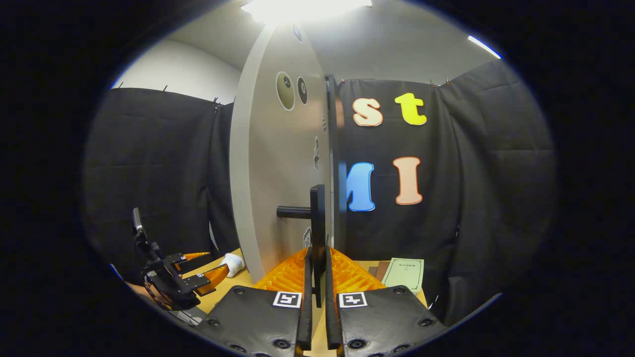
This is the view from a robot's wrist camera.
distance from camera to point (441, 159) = 65.4 centimeters
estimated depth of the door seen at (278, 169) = 11.3 centimeters
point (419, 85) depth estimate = 68.1 centimeters
